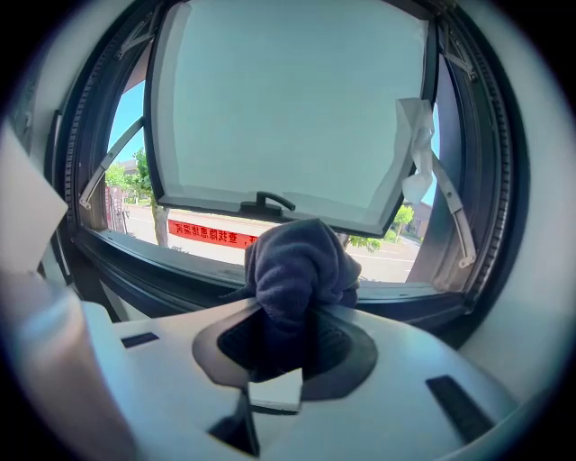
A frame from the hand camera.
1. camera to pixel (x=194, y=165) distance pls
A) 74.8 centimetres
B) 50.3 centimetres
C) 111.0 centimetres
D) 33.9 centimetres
D
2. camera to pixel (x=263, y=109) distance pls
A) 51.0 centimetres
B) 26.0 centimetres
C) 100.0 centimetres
B
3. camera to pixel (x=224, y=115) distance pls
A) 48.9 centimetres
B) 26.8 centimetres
B
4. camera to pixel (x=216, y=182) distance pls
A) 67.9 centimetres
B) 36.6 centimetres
B
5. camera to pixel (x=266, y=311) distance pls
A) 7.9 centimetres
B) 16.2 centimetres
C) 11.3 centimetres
A
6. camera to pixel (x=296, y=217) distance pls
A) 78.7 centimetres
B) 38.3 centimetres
B
